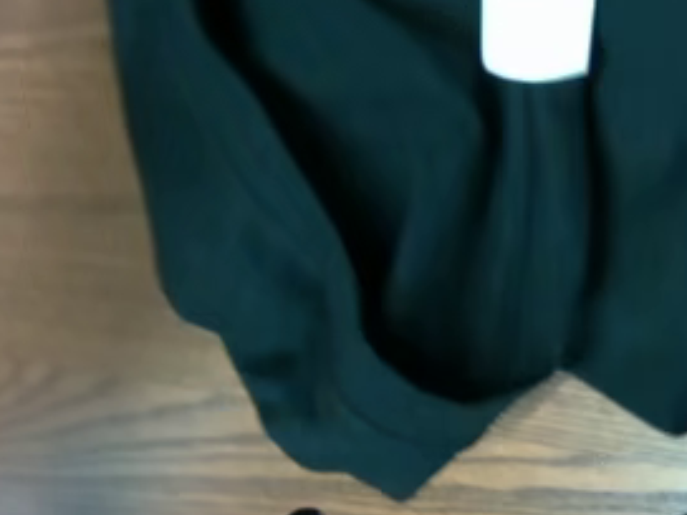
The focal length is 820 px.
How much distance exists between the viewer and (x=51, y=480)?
1.633 ft

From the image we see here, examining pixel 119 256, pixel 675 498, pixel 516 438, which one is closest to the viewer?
pixel 675 498

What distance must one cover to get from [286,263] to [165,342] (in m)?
0.18

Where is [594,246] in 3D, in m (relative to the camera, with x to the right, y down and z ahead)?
(0.070, -0.003, 0.219)

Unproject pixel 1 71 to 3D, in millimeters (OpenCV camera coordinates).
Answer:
(-156, -87, 416)

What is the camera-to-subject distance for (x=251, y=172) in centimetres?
22.7

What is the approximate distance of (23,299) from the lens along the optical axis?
0.46 m

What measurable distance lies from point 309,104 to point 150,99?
5.7cm

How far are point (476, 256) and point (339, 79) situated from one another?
0.06 metres

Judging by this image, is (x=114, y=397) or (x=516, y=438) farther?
(x=114, y=397)

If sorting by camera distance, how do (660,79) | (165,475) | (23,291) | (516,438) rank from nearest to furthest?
(660,79) < (516,438) < (165,475) < (23,291)

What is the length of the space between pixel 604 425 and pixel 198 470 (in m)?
0.22

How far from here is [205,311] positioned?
0.26 m

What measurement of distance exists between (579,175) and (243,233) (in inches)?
3.71

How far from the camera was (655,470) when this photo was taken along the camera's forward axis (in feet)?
0.83

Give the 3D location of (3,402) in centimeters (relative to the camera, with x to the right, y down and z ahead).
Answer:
(-18.8, 8.2, 50.5)

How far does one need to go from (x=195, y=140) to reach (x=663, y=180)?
0.420ft

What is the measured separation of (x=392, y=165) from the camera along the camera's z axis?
0.21 meters

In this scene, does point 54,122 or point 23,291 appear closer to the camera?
point 54,122

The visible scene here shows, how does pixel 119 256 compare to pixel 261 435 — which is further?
pixel 119 256

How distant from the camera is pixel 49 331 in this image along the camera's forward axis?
1.491ft

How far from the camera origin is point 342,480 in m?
0.35

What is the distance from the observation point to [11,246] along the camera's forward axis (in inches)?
17.86
